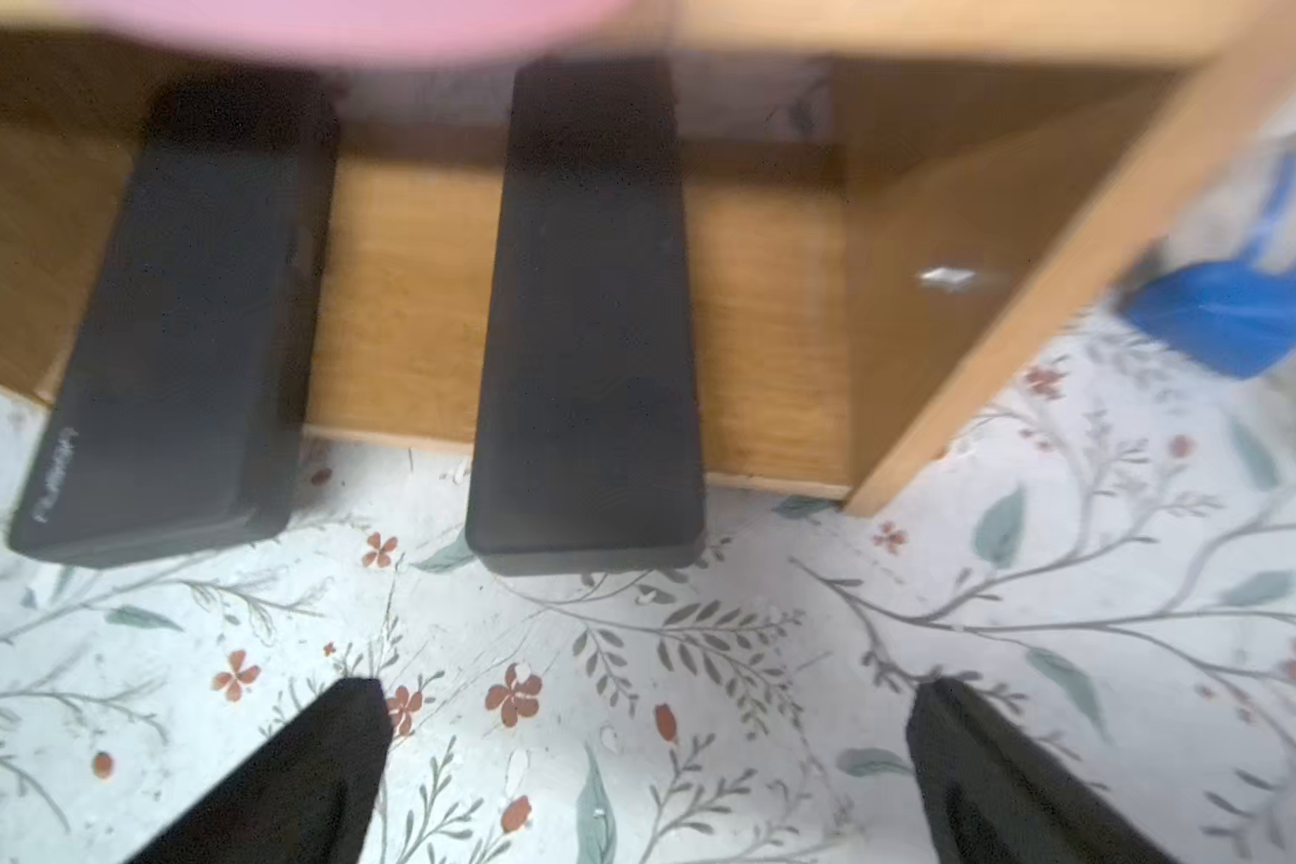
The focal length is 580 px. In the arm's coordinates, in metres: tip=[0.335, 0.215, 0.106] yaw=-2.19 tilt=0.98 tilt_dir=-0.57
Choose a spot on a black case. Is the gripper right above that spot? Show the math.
Black case: pixel (589, 488)
Where the gripper would land: (670, 730)
Error right in the picture ≈ -0.021 m
Error up in the picture ≈ 0.057 m
Picture right, in the arm's axes = (cos(yaw), sin(yaw)) = (cos(-2.19), sin(-2.19)) = (-0.580, -0.814)
Picture up, in the arm's axes = (-sin(yaw), cos(yaw)) = (0.814, -0.580)
Move = error right · picture right + error up · picture up = -0.021 · (-0.580, -0.814) + 0.057 · (0.814, -0.580) = (0.059, -0.016) m
Target = tip + move = (0.335, 0.215) + (0.059, -0.016) = (0.394, 0.199) m
Length of the move = √(0.059² + (-0.016)²) = 0.061 m
Lined up (within 0.02 m)? 0.061 ≥ 0.02, so no
